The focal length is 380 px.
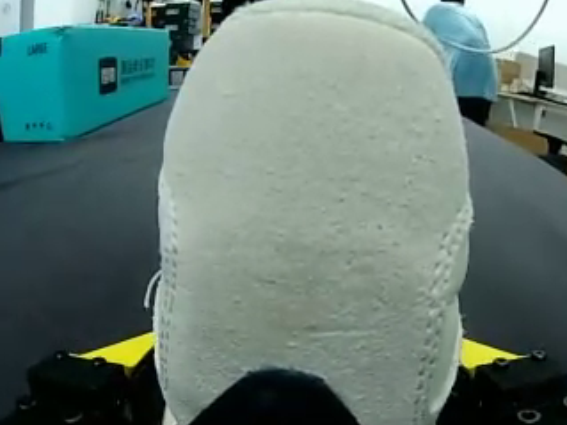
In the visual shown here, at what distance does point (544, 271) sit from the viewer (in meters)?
0.203

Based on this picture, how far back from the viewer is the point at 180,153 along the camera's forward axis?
0.063 meters

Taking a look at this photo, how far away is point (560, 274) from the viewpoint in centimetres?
19.7

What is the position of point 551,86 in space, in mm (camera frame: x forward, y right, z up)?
(2415, 2230, 1031)

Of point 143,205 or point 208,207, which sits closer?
point 208,207

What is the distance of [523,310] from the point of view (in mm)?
169

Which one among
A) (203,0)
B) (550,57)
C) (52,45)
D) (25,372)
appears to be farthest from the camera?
(550,57)

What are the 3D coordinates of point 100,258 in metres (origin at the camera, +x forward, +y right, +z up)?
(0.204, -0.109, -0.028)

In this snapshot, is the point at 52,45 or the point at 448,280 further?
the point at 52,45

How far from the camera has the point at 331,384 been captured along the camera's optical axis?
0.191 ft

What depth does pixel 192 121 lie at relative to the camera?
0.062 meters

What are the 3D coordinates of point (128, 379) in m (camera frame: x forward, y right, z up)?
(0.073, -0.035, -0.037)

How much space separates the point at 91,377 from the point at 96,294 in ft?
0.398

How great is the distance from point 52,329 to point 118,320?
34 mm

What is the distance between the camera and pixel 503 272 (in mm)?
204

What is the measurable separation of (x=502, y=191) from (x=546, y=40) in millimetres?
3565

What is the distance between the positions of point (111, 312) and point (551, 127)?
3590 mm

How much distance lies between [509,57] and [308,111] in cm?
364.8

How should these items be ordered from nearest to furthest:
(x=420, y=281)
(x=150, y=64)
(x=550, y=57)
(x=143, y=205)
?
(x=420, y=281)
(x=143, y=205)
(x=150, y=64)
(x=550, y=57)

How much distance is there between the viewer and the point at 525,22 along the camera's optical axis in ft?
8.537

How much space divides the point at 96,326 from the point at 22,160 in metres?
0.321

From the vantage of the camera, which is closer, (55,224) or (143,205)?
(55,224)

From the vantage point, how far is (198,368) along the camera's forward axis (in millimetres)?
63
